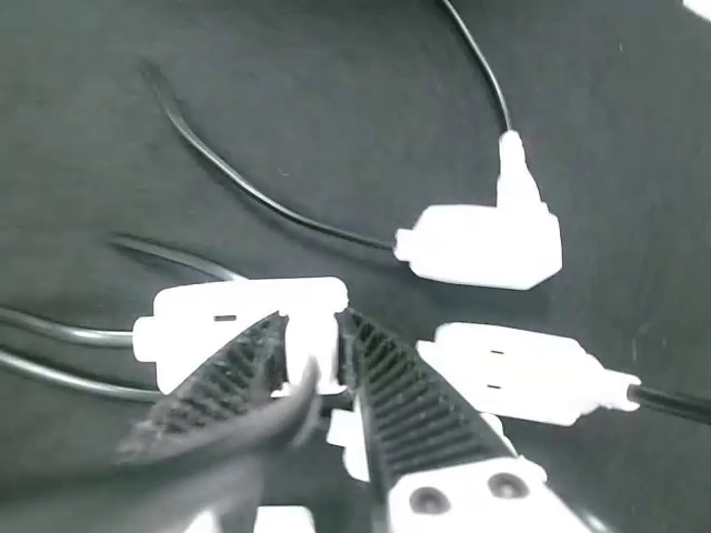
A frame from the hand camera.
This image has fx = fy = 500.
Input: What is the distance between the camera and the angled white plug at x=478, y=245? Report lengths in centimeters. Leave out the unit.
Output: 17.0
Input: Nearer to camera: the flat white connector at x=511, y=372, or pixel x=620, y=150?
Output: flat white connector at x=511, y=372
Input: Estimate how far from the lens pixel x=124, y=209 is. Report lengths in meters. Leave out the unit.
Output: 0.186
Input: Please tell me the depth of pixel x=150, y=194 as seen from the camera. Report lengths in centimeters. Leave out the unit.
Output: 18.8
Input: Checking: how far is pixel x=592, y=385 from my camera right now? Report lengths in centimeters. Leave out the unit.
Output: 15.1
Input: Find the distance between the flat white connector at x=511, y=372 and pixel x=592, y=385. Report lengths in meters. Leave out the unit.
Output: 0.024
